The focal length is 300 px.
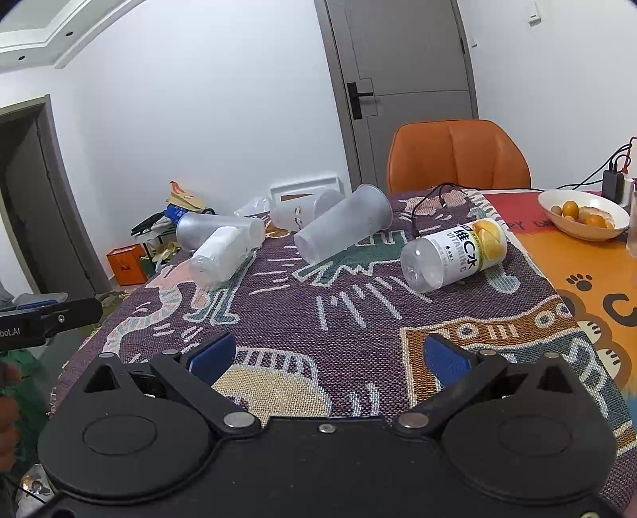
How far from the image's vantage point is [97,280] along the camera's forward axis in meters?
2.190

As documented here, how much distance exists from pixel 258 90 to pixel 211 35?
0.555 m

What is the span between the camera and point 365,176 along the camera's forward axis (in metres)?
1.764

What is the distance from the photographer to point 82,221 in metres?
1.984

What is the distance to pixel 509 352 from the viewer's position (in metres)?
0.222

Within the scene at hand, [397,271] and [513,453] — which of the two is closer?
[513,453]

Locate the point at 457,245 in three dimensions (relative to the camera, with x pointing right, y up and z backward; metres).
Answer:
(0.141, 0.021, -0.301)

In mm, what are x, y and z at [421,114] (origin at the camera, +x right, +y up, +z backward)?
(551, 887, -1540)

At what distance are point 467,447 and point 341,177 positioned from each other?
72.78 inches

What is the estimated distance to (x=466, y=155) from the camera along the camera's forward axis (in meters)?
0.818

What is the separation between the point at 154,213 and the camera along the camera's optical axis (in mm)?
2041

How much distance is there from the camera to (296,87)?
5.093ft

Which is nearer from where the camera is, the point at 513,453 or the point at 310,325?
the point at 513,453

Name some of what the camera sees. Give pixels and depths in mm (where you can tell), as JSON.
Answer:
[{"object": "yellow citrus label", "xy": [454, 253], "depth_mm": 299}, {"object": "orange chair", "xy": [457, 155], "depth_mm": 830}, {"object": "bench", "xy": [589, 255]}]

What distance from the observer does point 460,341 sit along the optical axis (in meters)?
0.247

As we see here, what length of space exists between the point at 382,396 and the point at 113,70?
2.642 metres

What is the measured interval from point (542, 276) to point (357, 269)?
0.239m

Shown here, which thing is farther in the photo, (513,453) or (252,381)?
(252,381)
